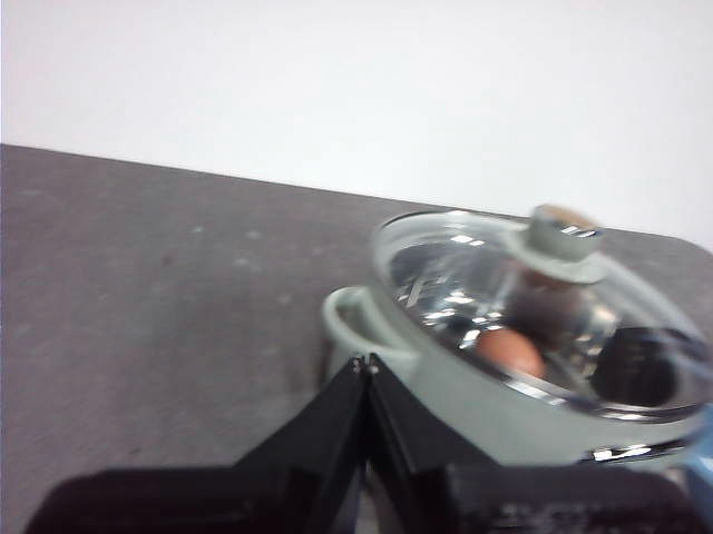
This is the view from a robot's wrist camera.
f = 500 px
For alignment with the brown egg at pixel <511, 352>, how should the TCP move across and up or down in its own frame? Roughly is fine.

Move the gripper 0.11m to the right and 0.12m down.

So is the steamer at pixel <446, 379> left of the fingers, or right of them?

For the steamer at pixel <446, 379>, it's right.

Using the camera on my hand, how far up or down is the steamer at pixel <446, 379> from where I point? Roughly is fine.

Nudge it 0.08m down.

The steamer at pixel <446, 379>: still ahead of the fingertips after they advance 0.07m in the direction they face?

yes

